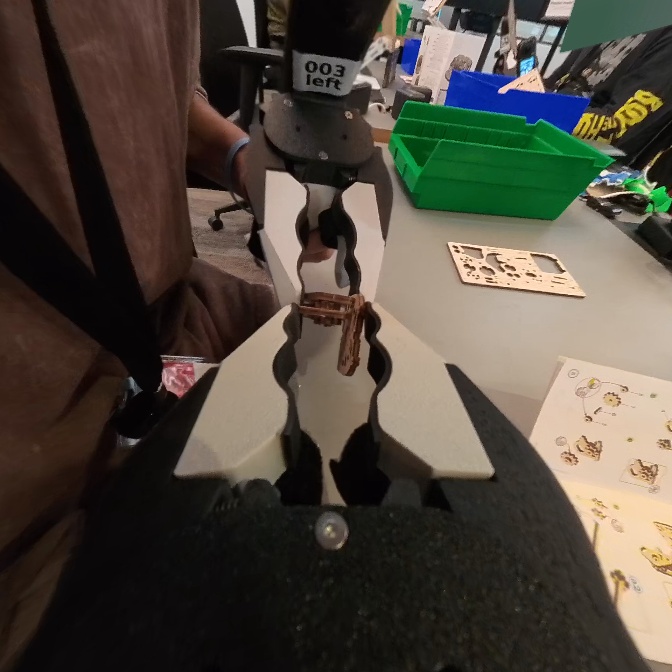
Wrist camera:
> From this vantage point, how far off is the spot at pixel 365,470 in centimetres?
It's 20.0 cm away.
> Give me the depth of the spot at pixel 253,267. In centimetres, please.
That's 132.9 cm.
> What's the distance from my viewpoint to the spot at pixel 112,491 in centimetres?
That's 5.9 cm.
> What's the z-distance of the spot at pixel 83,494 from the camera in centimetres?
Its depth is about 17.5 cm.
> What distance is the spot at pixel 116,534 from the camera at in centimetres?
The depth is 5.3 cm.
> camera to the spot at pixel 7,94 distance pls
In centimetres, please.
10.5 cm, roughly.
